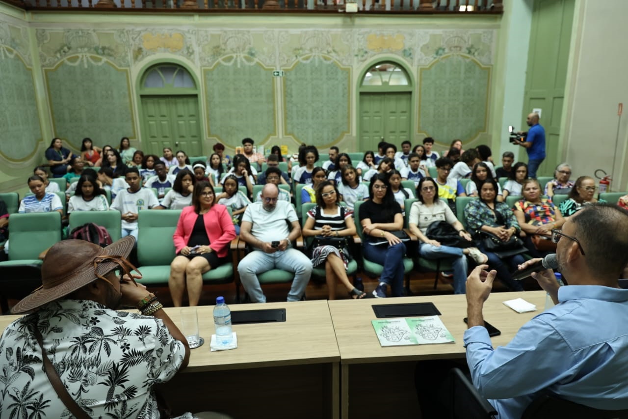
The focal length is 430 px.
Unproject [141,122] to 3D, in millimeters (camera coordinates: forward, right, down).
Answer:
(9094, -3648, -1847)

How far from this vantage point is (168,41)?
8711 millimetres

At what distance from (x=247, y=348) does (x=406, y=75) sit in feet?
28.6

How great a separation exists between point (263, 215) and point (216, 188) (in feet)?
5.09

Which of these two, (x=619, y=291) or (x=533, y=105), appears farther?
(x=533, y=105)

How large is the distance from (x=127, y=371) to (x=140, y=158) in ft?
22.5

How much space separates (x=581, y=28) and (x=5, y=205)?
27.0ft

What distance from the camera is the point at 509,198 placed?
4.38 metres

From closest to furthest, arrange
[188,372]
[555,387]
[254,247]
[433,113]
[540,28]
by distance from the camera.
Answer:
[555,387]
[188,372]
[254,247]
[540,28]
[433,113]

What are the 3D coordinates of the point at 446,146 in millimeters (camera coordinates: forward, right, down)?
(9766, 3015, -1438)

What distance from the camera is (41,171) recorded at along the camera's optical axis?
18.6 feet

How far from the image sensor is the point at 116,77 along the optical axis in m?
8.80

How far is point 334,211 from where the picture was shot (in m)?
3.92

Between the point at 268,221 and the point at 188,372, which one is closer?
the point at 188,372

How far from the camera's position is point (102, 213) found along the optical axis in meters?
3.81

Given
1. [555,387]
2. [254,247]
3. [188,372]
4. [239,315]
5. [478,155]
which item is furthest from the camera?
[478,155]

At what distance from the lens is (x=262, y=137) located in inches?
372

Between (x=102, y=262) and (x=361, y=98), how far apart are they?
865 centimetres

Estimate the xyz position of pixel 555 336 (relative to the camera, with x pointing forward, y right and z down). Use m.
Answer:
(1.22, 0.68, 0.36)

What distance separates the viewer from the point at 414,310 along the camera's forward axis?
2.18 m

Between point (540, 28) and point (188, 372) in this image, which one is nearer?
point (188, 372)

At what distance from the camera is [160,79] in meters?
9.02

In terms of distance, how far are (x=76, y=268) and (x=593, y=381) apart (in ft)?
5.27
